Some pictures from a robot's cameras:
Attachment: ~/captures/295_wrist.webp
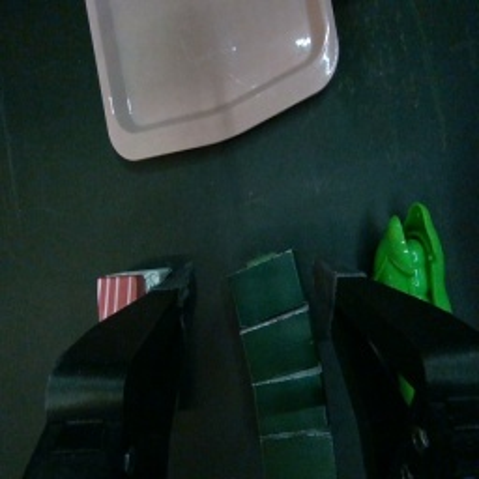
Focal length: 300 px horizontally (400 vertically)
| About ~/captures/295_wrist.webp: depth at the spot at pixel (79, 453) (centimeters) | 6.5 |
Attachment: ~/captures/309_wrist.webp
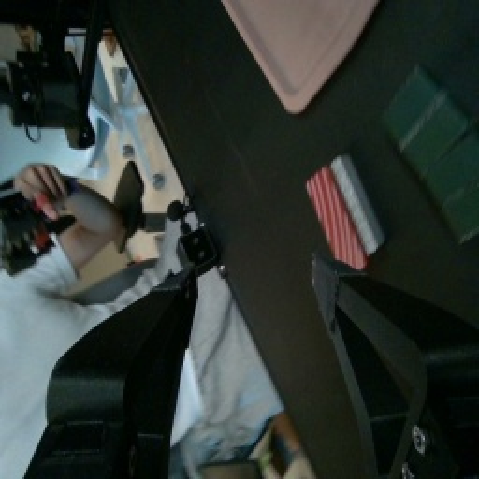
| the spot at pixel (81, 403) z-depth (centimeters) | 7.0 |
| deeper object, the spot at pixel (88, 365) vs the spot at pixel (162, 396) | spot at pixel (162, 396) |
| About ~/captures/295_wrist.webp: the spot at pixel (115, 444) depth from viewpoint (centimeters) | 6.7 |
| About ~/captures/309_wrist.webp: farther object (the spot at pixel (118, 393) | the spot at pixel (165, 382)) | spot at pixel (165, 382) |
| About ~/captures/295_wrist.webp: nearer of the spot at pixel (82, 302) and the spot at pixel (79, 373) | spot at pixel (79, 373) |
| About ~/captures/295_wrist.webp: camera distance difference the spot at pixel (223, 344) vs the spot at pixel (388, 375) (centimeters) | 7.9 |
